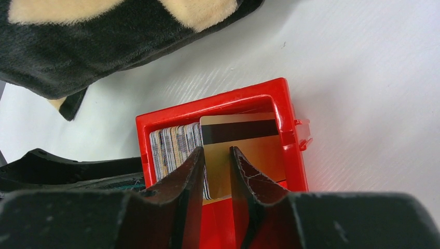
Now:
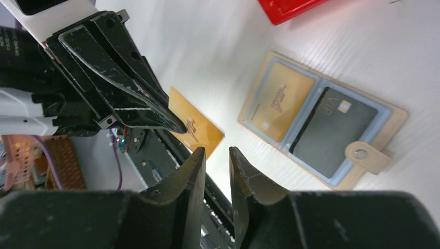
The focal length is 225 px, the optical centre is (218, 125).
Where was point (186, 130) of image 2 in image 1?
moved
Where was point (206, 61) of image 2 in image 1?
out of view
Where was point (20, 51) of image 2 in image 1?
out of view
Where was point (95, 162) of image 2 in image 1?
out of view
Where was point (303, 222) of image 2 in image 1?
on the gripper
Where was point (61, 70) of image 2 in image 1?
out of view
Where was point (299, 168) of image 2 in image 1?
out of view
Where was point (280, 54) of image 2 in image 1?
out of view
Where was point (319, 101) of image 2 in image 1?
out of view
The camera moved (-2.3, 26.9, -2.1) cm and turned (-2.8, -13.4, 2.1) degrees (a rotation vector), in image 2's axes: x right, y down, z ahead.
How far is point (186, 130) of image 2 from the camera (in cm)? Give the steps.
Same point in image 1: it moved, so can't triangulate
Estimated depth ≈ 19.7 cm
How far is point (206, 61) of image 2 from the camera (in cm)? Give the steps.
Same point in image 1: out of view, so can't triangulate
Estimated depth ≈ 35.1 cm
